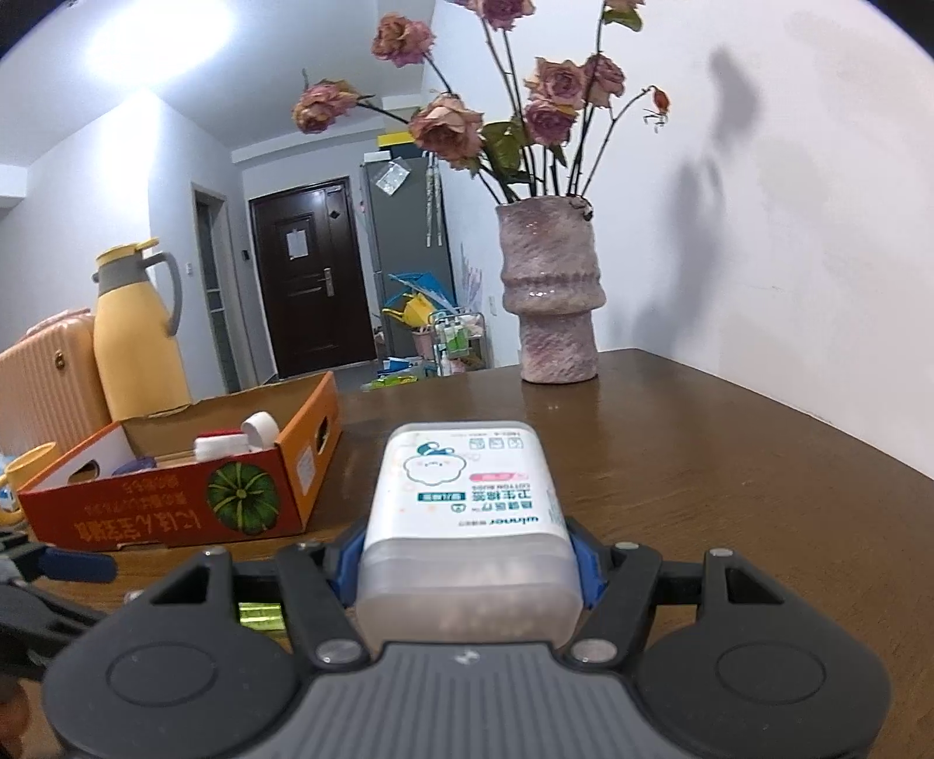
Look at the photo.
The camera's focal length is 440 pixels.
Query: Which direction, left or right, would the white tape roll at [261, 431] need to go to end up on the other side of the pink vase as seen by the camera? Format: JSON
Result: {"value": "right"}
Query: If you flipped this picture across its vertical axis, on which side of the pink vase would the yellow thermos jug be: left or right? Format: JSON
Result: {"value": "right"}
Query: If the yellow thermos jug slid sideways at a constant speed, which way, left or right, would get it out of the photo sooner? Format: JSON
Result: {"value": "left"}
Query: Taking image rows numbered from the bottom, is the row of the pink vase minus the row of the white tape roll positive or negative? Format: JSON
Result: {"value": "positive"}
